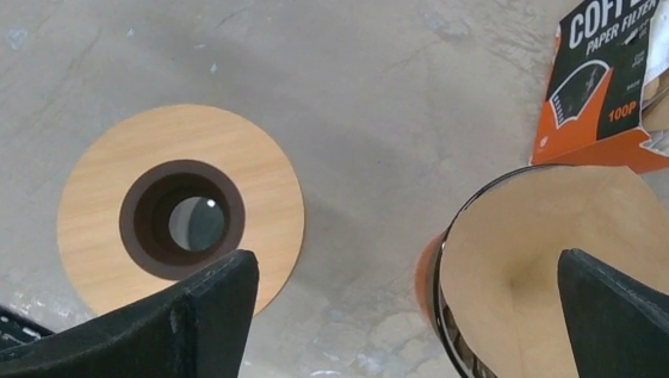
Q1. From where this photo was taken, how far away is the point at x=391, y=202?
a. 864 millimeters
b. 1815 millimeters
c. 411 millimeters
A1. c.

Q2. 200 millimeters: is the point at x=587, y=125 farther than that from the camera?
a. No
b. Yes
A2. b.

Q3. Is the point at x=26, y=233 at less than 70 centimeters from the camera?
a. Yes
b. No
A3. a.

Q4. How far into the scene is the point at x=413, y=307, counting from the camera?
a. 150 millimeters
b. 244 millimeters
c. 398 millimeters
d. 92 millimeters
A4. c.

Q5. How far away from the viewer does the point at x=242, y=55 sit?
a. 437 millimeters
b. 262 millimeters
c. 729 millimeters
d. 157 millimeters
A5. a.

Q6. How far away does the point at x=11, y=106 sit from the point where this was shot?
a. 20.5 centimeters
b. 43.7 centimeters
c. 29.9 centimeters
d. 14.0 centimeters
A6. b.

